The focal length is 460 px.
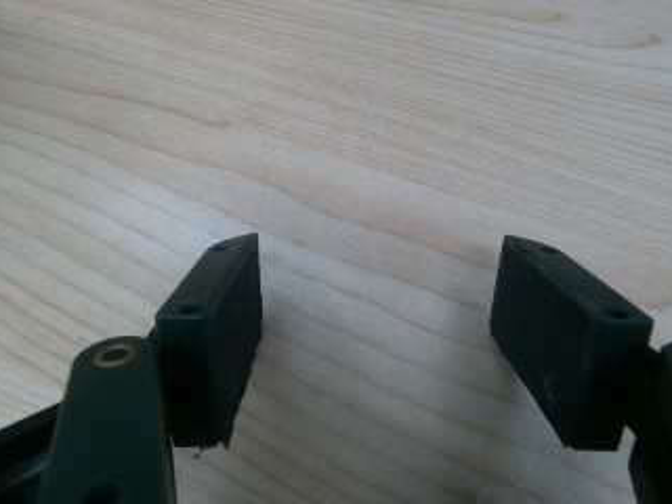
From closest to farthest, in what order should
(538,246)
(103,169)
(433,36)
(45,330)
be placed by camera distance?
(538,246), (45,330), (103,169), (433,36)

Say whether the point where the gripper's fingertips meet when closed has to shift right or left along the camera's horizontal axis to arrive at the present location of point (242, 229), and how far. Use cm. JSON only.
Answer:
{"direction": "left", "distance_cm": 3.4}

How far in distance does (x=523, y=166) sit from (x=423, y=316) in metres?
0.057

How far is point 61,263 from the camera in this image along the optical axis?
0.120m

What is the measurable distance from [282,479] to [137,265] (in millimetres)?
65

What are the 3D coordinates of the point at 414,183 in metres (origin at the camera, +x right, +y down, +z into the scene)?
(0.023, -0.020, 0.132)

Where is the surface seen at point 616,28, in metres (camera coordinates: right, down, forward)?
(0.101, -0.081, 0.164)

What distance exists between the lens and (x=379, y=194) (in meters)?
0.130

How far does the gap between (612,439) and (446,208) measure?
0.235ft

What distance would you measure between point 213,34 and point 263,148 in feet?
0.191

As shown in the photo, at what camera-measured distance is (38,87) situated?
15.1 centimetres

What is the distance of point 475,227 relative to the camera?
124 mm

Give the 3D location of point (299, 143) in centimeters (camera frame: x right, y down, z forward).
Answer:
(-1.1, -3.3, 13.9)

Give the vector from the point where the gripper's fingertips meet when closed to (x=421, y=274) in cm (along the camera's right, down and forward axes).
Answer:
(1.4, -0.1, 0.5)

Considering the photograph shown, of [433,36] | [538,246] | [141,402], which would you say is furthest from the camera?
[433,36]

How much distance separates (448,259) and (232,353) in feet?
0.219

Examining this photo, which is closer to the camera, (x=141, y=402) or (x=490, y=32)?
(x=141, y=402)

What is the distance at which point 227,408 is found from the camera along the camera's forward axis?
0.234 feet

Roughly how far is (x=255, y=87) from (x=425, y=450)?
120 mm

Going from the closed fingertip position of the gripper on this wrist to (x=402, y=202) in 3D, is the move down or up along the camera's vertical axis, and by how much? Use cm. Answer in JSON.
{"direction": "up", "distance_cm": 2.0}

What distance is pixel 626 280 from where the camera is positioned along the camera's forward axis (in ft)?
0.382

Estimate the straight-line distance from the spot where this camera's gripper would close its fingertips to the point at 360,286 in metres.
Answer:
0.005

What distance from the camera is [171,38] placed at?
0.533 feet

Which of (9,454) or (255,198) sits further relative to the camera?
(255,198)

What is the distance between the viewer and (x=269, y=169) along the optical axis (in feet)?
0.441

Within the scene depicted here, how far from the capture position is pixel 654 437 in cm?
6.2
